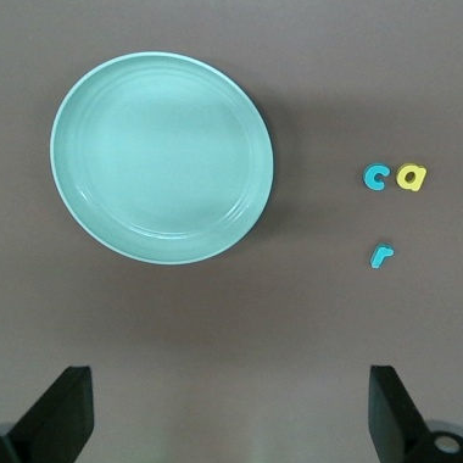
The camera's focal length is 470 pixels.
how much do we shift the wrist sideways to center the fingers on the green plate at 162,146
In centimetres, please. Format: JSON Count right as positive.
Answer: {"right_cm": -8.2}
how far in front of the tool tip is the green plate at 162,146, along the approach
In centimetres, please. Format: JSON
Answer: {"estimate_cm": 27.9}
